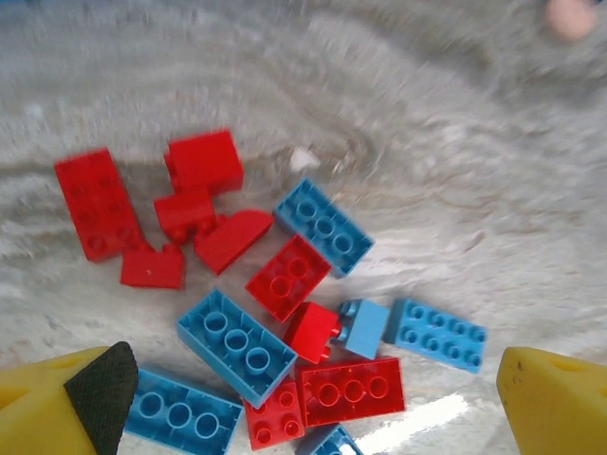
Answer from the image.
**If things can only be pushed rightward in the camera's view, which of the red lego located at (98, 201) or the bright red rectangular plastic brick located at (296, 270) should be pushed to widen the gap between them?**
the bright red rectangular plastic brick

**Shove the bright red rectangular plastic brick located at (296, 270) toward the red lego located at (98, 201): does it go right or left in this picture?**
left

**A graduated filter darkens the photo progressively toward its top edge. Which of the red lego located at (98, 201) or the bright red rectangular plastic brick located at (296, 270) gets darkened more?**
the red lego

